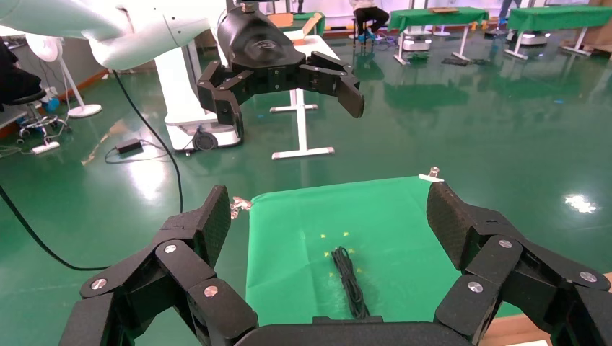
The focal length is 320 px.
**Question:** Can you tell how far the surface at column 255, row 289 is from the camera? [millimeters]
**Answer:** About 670 mm.

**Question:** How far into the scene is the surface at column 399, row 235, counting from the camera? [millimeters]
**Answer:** About 790 mm.

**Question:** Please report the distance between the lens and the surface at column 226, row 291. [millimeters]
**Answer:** About 82 mm.

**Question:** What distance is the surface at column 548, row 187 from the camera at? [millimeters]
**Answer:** About 1603 mm.

